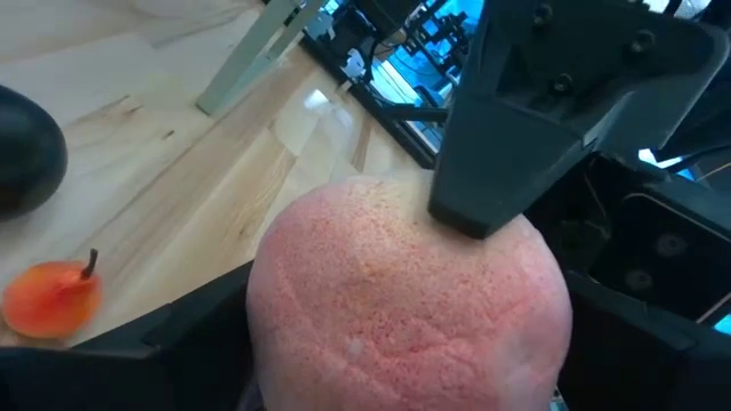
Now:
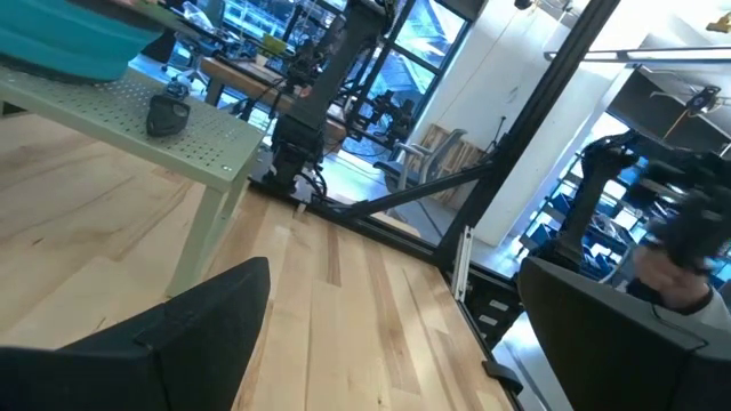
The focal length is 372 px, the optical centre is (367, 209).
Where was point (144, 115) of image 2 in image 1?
out of view
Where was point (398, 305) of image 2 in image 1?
hidden
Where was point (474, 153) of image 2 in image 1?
hidden
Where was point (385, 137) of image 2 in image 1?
[442, 60]
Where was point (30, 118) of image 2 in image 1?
out of view
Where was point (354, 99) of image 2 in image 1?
[423, 10]
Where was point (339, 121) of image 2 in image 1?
[403, 25]
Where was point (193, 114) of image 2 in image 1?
out of view
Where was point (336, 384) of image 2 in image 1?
hidden
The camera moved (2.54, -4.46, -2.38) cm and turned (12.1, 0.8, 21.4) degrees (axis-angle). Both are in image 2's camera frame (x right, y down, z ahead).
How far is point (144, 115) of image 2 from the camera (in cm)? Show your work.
Match in image 1: out of view, so can't triangulate
Depth by eye ≈ 32.7 cm
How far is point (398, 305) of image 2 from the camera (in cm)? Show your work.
Match in image 1: hidden, so can't triangulate
Depth by eye ≈ 54.2 cm
